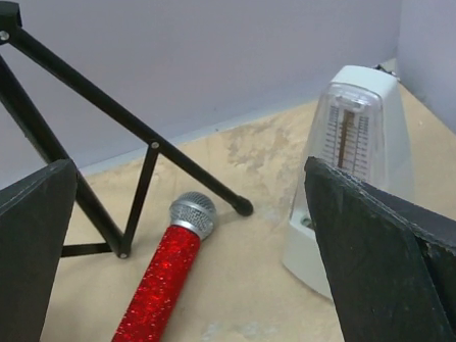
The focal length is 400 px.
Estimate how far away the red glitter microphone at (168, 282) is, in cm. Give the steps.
True span ≈ 3.7 cm
Edges: (146, 272), (182, 288)
Span in pixels = √((182 - 146)² + (288 - 272)²) = 39 px
Depth = focal length × true span / span in pixels = 400 × 3.7 / 39 = 37.9 cm
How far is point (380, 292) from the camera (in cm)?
9.0
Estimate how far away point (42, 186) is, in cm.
11.8
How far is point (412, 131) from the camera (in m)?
0.472
